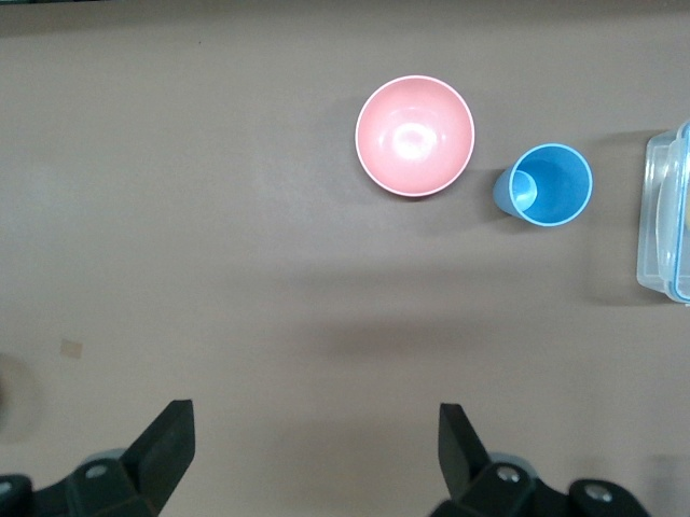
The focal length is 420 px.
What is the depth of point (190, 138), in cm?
53.7
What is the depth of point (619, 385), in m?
0.537
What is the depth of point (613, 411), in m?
0.542
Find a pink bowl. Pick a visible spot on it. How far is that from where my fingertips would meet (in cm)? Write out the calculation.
Where the fingertips would meet: pixel (320, 412), depth ≈ 16.4 cm
Pink bowl: pixel (415, 124), depth ≈ 50.4 cm
Forward = object depth - fingertip depth = 50.4 - 16.4 = 34.0 cm
Right of the fingertips ≈ 9.3 cm
Down from the fingertips ≈ -22.4 cm
Straight-line distance = sqrt(forward^2 + right^2 + down^2) = sqrt(34.0^2 + 9.3^2 + (-22.4)^2) = 41.8 cm
